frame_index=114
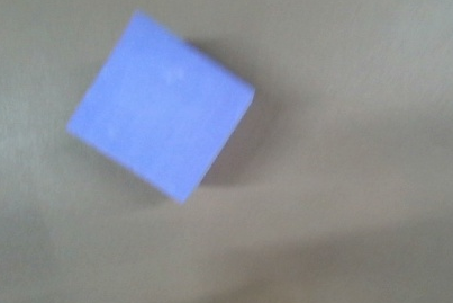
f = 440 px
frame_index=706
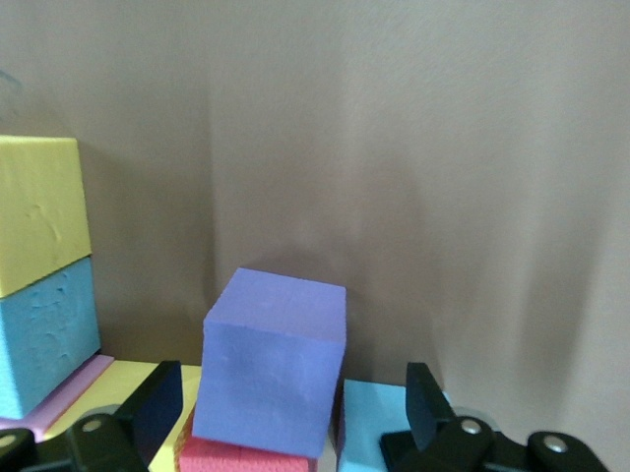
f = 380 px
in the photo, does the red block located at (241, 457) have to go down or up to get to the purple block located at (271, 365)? up
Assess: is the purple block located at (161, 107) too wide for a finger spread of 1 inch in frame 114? Yes
